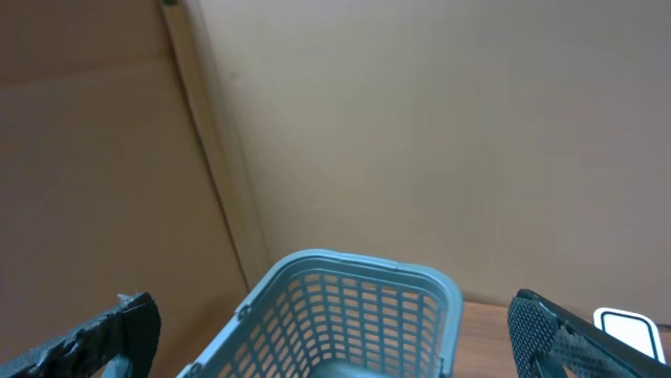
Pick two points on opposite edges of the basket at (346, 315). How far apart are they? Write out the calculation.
Real span ≈ 31.1 cm
Opposite edges: (235, 313), (460, 313)
Apparent span = 460 - 235 = 225 px
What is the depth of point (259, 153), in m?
0.844
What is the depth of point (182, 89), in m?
0.721
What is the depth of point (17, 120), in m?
0.478
